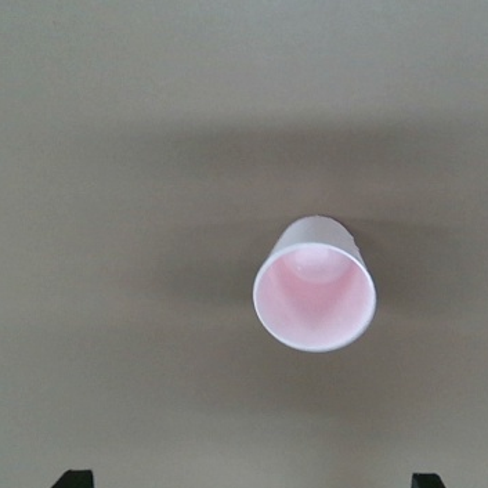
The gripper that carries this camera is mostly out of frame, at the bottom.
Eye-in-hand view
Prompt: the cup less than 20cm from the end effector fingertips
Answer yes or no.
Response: no

